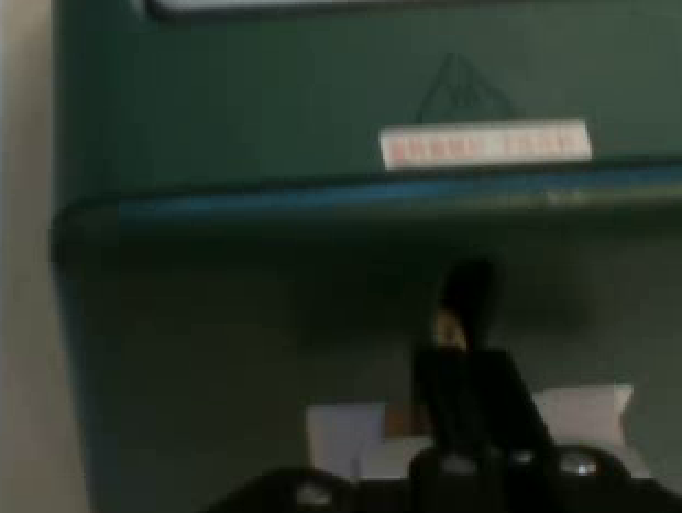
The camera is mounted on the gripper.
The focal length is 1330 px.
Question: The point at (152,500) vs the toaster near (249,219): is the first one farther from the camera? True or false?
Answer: true

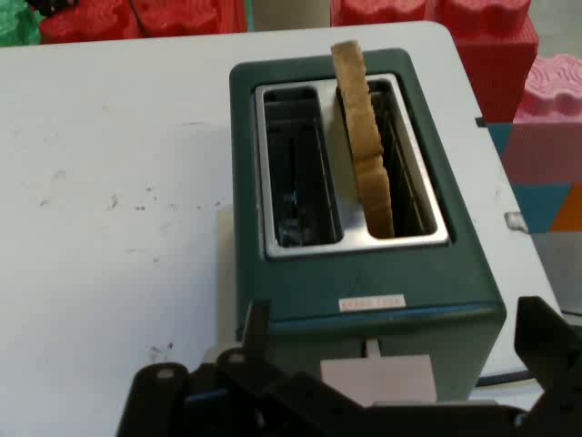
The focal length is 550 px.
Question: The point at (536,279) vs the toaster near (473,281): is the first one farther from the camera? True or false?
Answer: true

